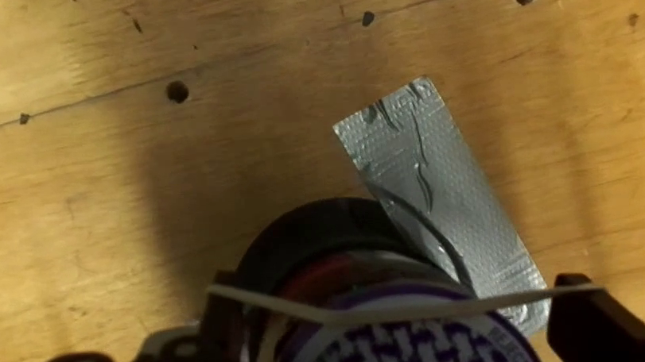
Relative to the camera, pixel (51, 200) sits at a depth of 25.3 cm.
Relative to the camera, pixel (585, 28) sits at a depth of 26.3 cm.
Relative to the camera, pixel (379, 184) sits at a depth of 25.8 cm.
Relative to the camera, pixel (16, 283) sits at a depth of 25.3 cm.
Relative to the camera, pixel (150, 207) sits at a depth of 25.6 cm.
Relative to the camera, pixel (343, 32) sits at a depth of 25.7 cm.
